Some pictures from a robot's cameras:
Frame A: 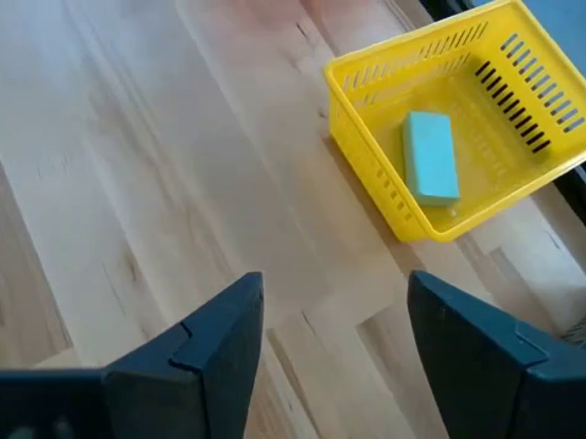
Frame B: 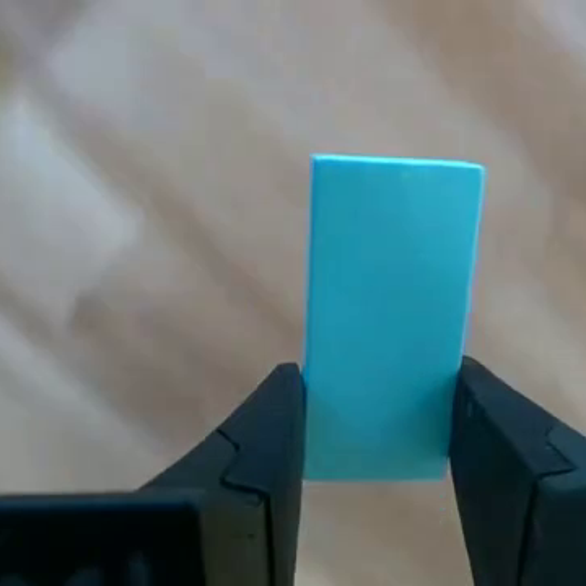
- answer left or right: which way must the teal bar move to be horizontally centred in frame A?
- left
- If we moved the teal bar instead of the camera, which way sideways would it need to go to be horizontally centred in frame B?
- left
